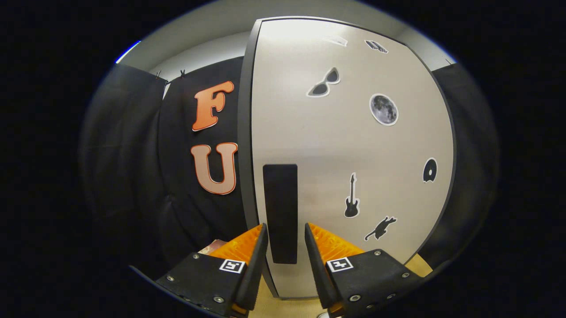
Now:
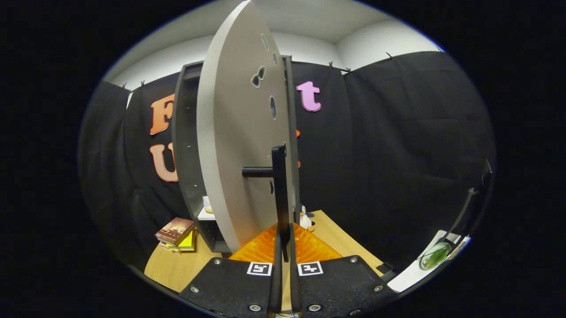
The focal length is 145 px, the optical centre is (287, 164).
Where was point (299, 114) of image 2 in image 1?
hidden
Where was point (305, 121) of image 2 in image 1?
hidden
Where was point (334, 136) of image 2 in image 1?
hidden
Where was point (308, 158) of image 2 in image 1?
hidden
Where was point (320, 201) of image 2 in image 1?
hidden
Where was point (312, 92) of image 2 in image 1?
hidden
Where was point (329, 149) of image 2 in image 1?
hidden
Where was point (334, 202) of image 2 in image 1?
hidden
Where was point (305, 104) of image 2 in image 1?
hidden
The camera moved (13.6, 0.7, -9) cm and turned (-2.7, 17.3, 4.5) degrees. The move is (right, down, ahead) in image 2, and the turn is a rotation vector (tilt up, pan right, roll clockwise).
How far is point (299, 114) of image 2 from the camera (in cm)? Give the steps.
Match in image 1: hidden, so can't triangulate
Estimated depth ≈ 92.4 cm
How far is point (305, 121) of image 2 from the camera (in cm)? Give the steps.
Match in image 1: hidden, so can't triangulate
Estimated depth ≈ 94.6 cm
